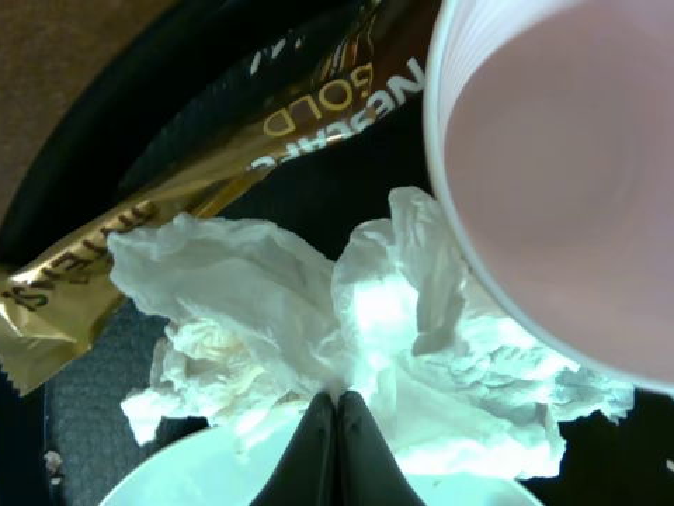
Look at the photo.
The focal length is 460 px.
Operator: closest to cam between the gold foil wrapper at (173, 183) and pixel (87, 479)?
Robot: The gold foil wrapper at (173, 183).
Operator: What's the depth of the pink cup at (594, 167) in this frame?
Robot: 5 in.
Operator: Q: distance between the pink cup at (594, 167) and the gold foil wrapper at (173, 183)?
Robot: 5 in.
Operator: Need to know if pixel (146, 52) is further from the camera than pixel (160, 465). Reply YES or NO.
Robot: NO.
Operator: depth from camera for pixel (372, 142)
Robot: 6 in.
